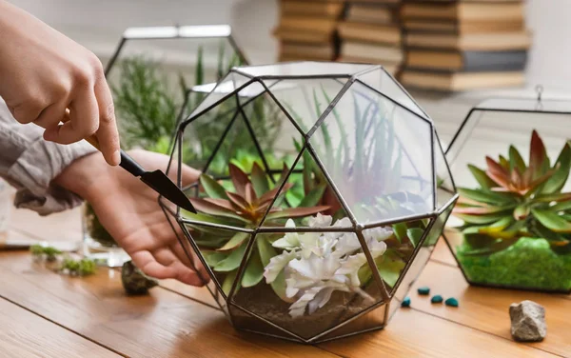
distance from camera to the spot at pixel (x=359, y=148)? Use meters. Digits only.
0.991
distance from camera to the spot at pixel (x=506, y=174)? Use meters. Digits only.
1.141
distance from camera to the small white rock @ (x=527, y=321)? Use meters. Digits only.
1.000
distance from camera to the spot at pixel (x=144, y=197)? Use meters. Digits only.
1.129
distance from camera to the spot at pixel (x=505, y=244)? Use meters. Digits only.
1.113
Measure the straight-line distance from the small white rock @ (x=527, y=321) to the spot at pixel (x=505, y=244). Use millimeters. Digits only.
127
